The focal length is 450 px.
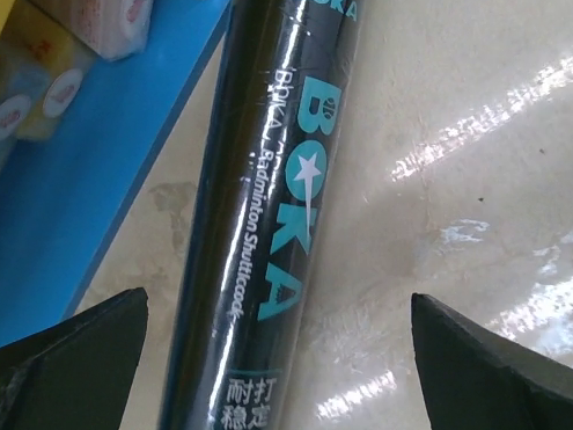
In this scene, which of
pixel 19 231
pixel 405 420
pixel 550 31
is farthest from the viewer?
pixel 19 231

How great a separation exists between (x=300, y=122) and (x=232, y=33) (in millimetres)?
55

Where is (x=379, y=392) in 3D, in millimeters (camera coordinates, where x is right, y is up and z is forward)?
(54, -103, 258)

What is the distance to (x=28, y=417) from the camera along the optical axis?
3.28 inches

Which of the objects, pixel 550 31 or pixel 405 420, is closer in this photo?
pixel 550 31

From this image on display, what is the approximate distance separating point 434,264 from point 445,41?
0.121 m

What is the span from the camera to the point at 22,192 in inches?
12.00

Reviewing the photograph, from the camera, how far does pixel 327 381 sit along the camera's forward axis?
0.875 feet

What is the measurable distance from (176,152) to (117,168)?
0.038 meters

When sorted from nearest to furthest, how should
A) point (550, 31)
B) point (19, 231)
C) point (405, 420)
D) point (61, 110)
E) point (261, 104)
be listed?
point (261, 104), point (550, 31), point (405, 420), point (61, 110), point (19, 231)

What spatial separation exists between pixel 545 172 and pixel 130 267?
25.4 cm

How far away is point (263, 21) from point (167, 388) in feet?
0.607

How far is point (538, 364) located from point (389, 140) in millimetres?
180

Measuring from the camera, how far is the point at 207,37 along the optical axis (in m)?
0.265

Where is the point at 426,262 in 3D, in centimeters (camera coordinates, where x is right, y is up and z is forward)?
(7.8, -2.6, 24.8)

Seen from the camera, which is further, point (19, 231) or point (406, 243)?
point (19, 231)

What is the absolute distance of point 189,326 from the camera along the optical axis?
8.77 inches

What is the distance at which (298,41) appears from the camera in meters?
0.200

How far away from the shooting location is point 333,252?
262 millimetres

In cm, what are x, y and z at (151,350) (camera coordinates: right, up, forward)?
(-9.0, -9.0, 29.9)

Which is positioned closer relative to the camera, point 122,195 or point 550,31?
point 550,31

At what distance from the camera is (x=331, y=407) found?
0.874 ft

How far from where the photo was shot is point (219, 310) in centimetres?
21.4
